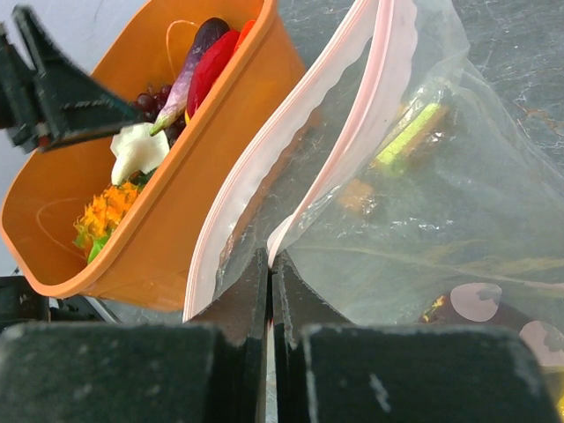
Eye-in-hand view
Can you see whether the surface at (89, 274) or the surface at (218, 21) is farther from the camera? the surface at (218, 21)
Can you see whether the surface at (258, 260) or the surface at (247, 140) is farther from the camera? the surface at (247, 140)
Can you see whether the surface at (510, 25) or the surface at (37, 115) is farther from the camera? the surface at (510, 25)
